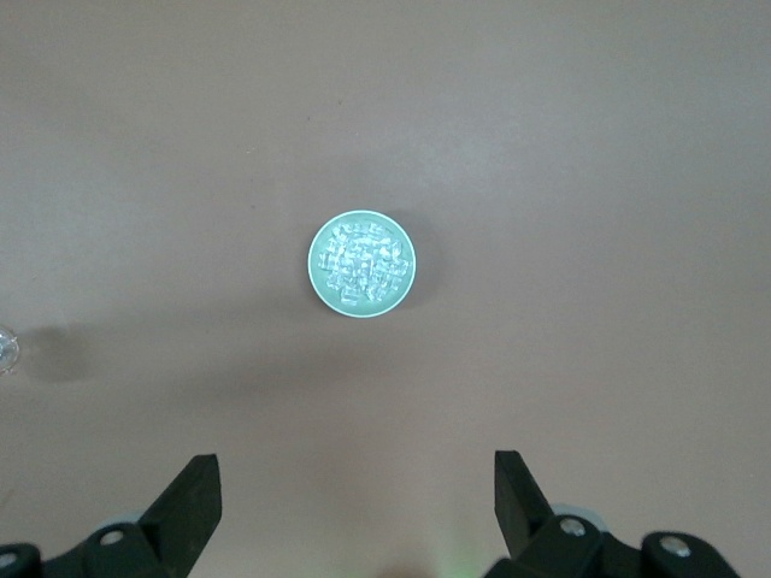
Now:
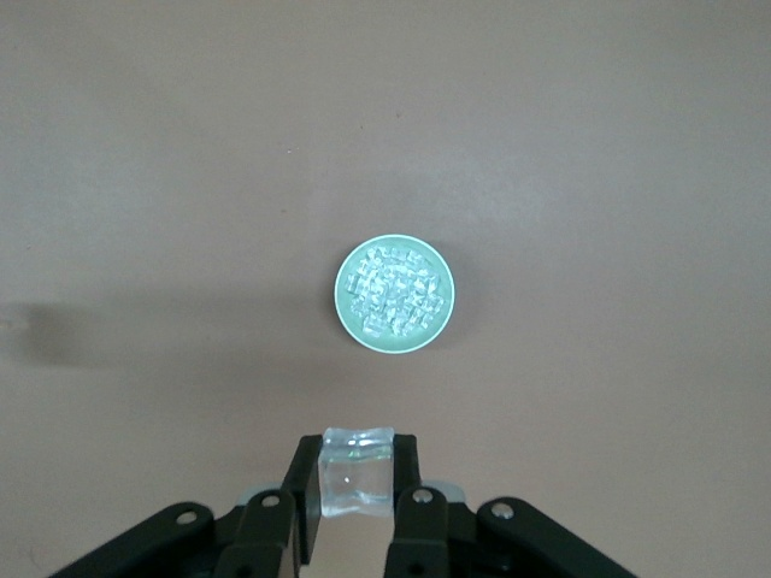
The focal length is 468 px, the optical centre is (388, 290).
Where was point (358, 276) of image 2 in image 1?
[328, 253]
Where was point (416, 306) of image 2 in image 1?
[384, 272]
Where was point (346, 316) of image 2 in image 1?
[323, 291]
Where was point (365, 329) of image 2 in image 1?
[343, 300]
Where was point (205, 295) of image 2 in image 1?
[197, 294]
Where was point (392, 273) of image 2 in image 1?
[358, 246]
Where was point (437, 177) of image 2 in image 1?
[385, 152]
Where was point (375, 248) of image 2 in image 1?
[339, 226]
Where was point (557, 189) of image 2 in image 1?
[495, 144]
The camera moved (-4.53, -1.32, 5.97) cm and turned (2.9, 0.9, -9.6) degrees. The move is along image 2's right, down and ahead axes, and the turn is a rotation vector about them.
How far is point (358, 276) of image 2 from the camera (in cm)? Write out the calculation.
Match in image 1: (328, 253)
Lens distortion: small
Corrected for the turn = (328, 253) rotated by (-2.9, -0.9, 9.6) degrees = (326, 267)
Disparity in x = 326 − 358 = -32 px
Pixels from centre = 326 − 388 = -62 px
Depth = (focal length × move right − pixels from centre × move ahead) ÷ disparity = (468 × (-4.53) − (-62) × 5.97) ÷ (-32) = (-2120.04 − (-370.14)) ÷ (-32) = -1749.9 ÷ (-32) = 54.7 cm
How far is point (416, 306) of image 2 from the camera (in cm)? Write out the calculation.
Match in image 1: (384, 272)
Lens distortion: small
Corrected for the turn = (384, 272) rotated by (-2.9, -0.9, 9.6) degrees = (378, 295)
Disparity in x = 378 − 416 = -38 px
Pixels from centre = 378 − 388 = -10 px
Depth = (focal length × move right − pixels from centre × move ahead) ÷ disparity = (468 × (-4.53) − (-10) × 5.97) ÷ (-38) = (-2120.04 − (-59.7)) ÷ (-38) = -2060.34 ÷ (-38) = 54.2 cm
